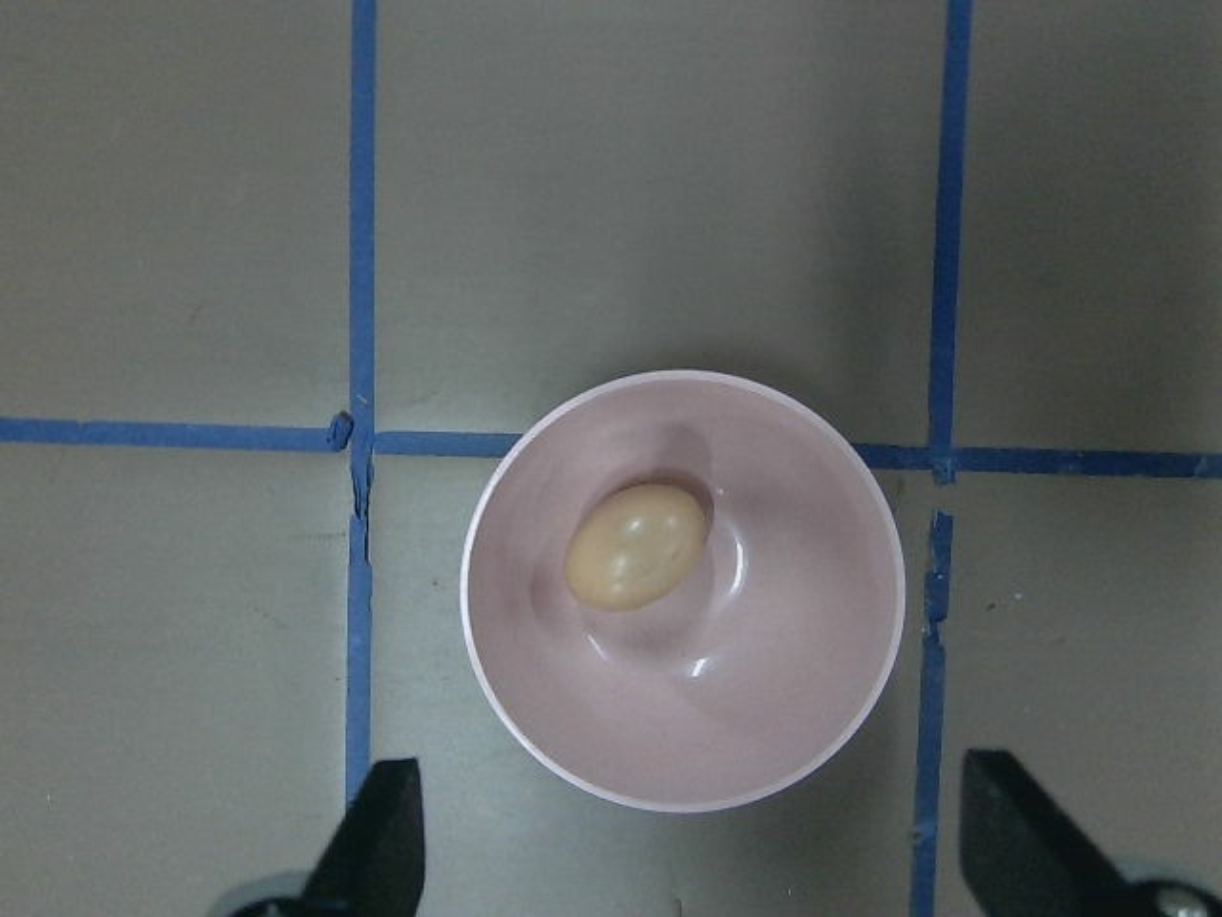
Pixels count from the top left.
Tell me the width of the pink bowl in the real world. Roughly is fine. The pink bowl: about 149 mm.
